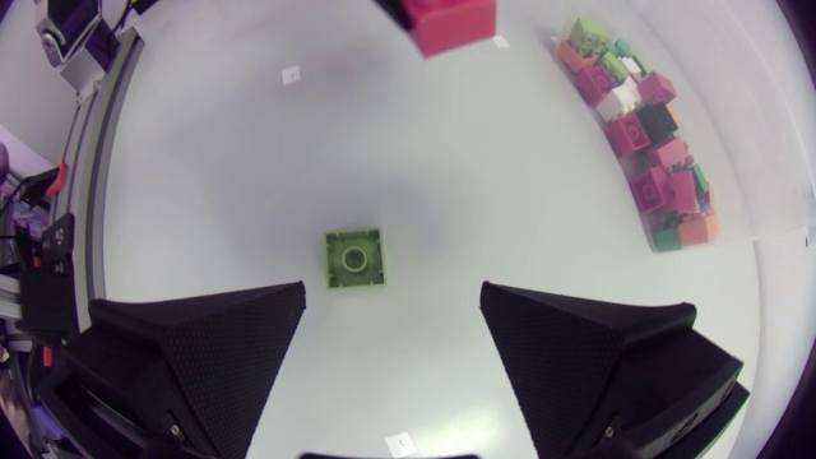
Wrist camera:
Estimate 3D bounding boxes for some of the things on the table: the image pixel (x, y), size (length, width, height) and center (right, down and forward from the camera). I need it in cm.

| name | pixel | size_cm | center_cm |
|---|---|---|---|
| green toy block | [353, 258] | [3.2, 3.1, 2.2] | [-3.0, 1.7, 16.1] |

